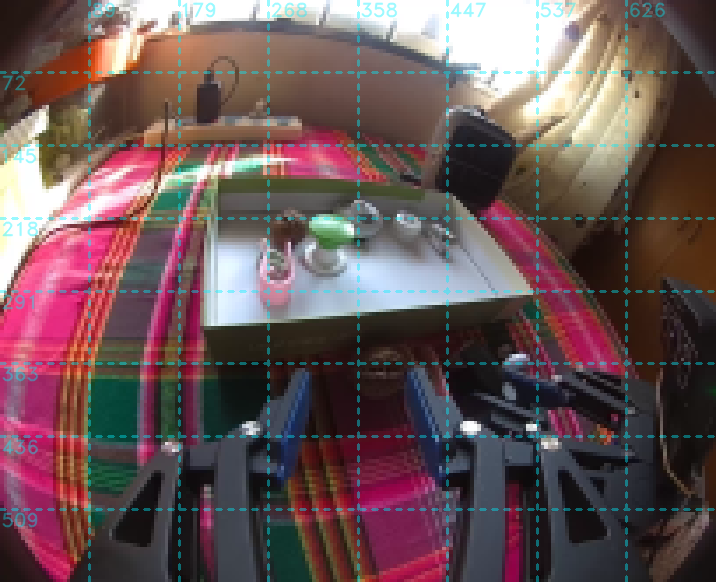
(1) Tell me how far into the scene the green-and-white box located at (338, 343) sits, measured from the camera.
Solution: About 15.0 cm.
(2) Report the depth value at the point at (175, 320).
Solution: About 14.0 cm.
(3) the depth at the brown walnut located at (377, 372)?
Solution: About 13.2 cm.
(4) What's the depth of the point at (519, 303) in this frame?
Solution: About 20.5 cm.
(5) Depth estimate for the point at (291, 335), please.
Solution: About 12.8 cm.
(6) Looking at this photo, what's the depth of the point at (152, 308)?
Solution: About 13.9 cm.
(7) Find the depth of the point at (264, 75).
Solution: About 37.8 cm.
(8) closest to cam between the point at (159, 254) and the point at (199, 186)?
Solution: The point at (159, 254).
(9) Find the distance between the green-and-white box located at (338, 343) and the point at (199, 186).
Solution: About 22.2 cm.
